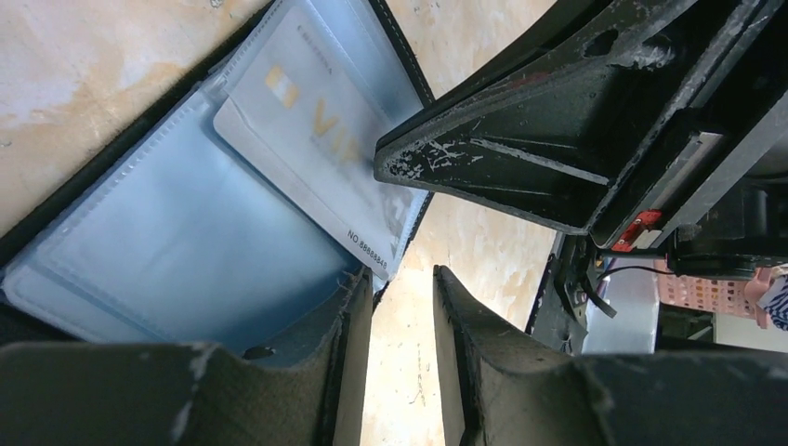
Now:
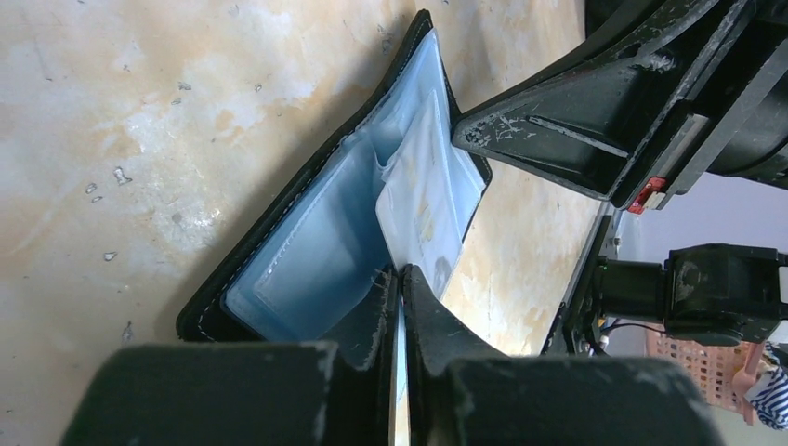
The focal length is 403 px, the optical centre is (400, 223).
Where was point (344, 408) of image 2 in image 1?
on the gripper
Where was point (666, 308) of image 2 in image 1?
[669, 248]
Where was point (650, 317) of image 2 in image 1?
[650, 254]
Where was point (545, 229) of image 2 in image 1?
hidden
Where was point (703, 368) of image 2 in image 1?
[714, 281]
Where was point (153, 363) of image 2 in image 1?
on the gripper
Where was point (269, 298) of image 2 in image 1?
moved
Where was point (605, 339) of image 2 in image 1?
[606, 277]
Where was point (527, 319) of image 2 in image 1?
[507, 288]
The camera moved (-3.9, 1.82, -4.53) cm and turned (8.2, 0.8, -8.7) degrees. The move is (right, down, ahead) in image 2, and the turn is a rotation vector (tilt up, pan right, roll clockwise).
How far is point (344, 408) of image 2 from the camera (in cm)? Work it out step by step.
In image 1: it moves with the camera, so can't triangulate
Depth by eye ≈ 3.7 cm
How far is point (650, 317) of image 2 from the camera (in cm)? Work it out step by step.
In image 1: (650, 254)
Lens distortion: small
With the camera's turn undone = (650, 254) rotated by (-8.2, -0.8, 8.7) degrees = (637, 351)
Shift in y = 351 − 317 = 34 px
Pixels from centre = 351 − 223 = 128 px
Depth = (focal length × move down − pixels from centre × move ahead) ÷ shift = (403 × 1.82 − 128 × (-4.53)) ÷ 34 = (733.46 − (-579.84)) ÷ 34 = 1313.3 ÷ 34 = 38.6 cm
